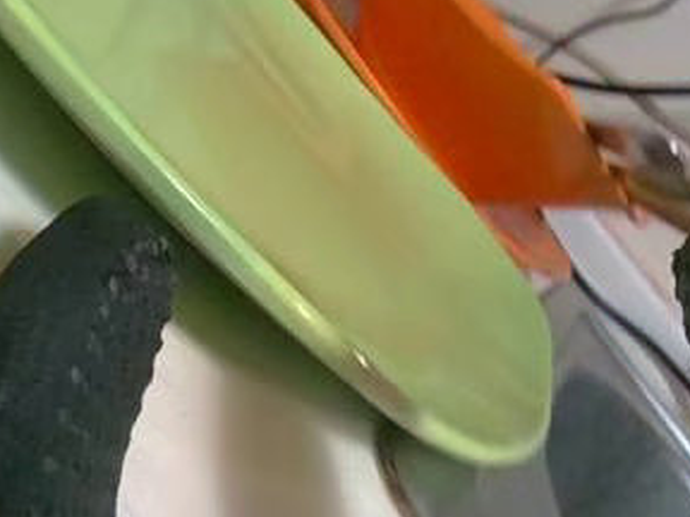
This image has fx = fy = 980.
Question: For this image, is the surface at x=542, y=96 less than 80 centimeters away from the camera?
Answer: yes

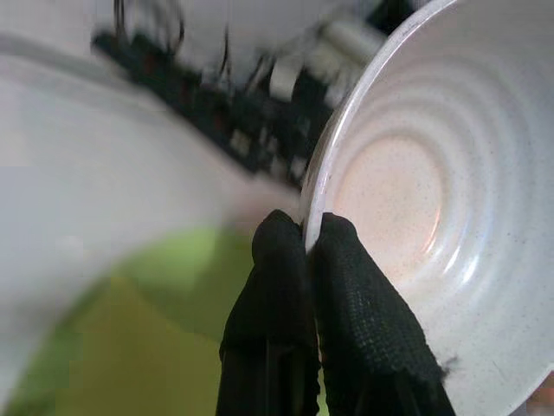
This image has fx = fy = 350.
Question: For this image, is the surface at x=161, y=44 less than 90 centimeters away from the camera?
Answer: yes

